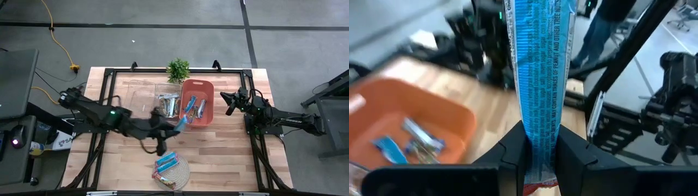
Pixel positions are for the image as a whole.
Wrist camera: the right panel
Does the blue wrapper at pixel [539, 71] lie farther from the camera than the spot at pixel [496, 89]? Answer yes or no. no
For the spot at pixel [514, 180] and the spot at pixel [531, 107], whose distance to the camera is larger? the spot at pixel [531, 107]
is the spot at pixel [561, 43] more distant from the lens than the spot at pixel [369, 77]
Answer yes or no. no
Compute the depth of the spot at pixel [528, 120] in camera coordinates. ~8.1 centimetres
